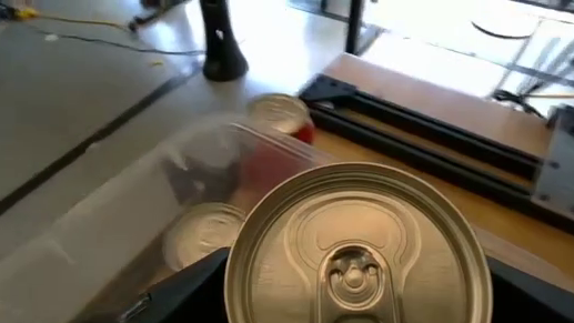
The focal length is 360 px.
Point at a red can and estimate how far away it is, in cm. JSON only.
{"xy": [278, 110], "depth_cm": 30.5}
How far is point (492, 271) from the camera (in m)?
0.086
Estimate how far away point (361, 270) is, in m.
0.083
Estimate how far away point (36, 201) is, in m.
1.416
